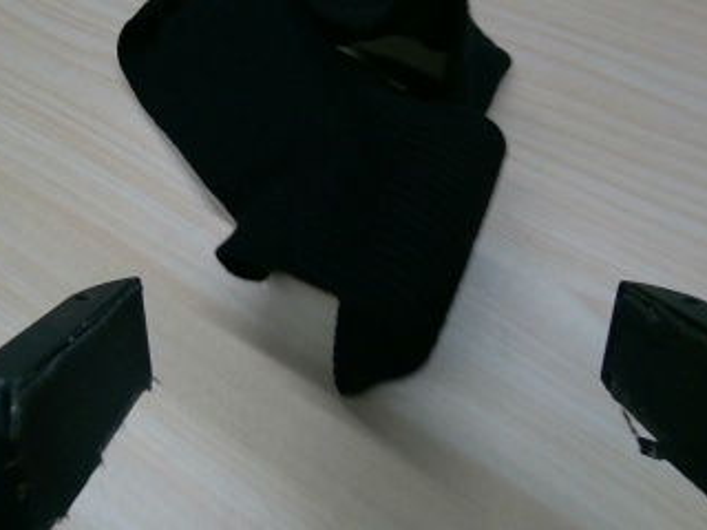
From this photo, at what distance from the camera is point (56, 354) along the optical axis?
0.061m

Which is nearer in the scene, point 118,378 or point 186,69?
point 118,378

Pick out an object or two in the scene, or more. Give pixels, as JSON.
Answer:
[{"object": "cloth", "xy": [350, 166]}]

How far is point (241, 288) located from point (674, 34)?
0.227 metres

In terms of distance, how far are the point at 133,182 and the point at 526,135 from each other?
0.547ft

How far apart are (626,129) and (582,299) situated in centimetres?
8.2

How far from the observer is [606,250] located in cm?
18.3

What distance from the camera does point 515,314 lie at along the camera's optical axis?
0.568ft

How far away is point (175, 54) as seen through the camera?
22.2 cm

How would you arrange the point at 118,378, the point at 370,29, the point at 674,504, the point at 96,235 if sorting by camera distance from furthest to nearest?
1. the point at 370,29
2. the point at 96,235
3. the point at 674,504
4. the point at 118,378

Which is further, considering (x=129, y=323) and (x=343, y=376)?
(x=343, y=376)

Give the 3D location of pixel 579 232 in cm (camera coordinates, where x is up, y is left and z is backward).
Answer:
(1.2, -8.6, -18.6)

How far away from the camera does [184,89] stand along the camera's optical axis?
21.5 centimetres

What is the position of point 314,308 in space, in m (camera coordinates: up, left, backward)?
(-0.016, 0.014, -0.175)

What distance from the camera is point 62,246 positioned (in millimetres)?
187

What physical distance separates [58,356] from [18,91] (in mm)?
221

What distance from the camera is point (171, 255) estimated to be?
184 mm

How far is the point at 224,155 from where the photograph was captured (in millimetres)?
198
